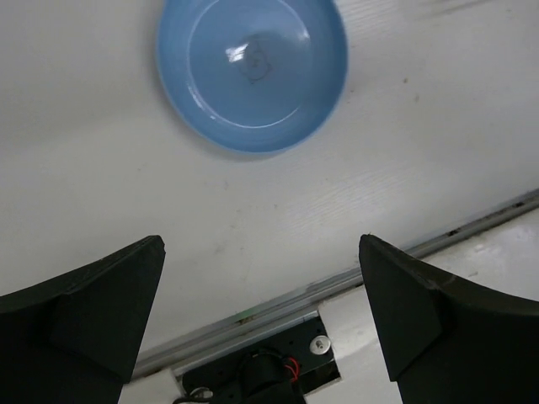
Q: How far should the hand move laterally to line up with the blue plate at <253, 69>? Answer in inches.
A: 0.5 inches to the left
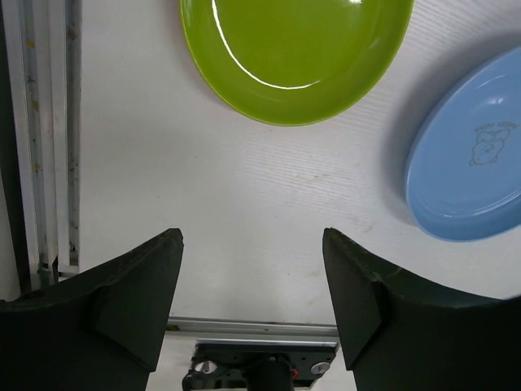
Q: How far should the hand move laterally to line up with the green plate at <288, 61>? Answer in inches.
A: 1.0 inches to the right
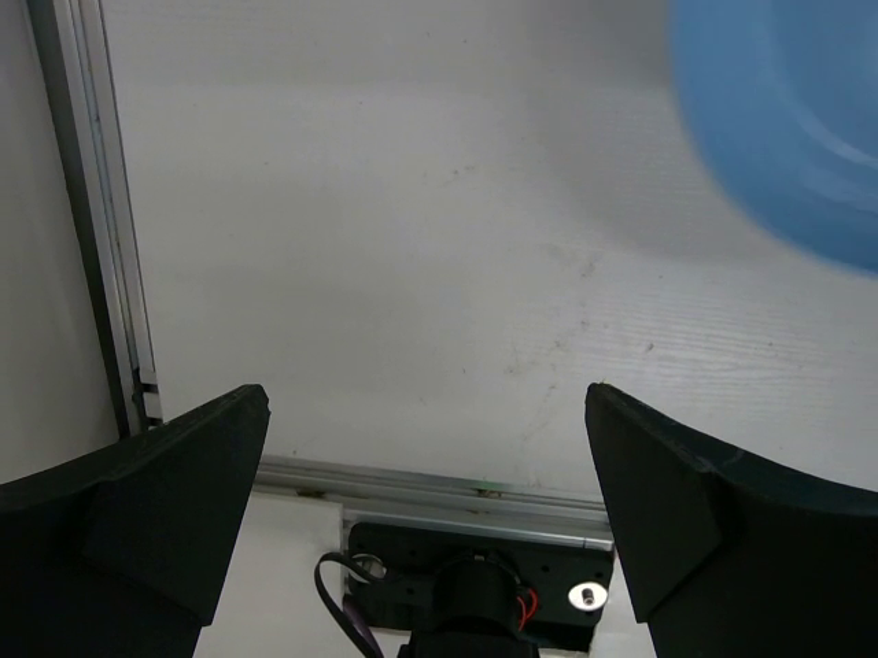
Q: How far should the hand move laterally to line up with the blue plate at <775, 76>? Answer in inches.
A: 6.8 inches to the right
